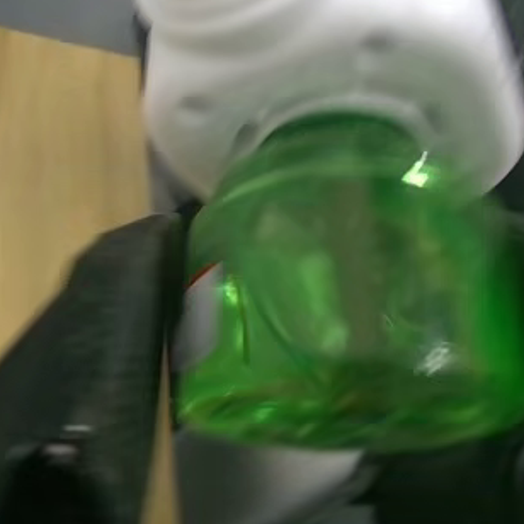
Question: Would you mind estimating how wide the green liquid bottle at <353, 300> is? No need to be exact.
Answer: 4 centimetres

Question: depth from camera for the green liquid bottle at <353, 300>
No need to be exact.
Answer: 7 centimetres

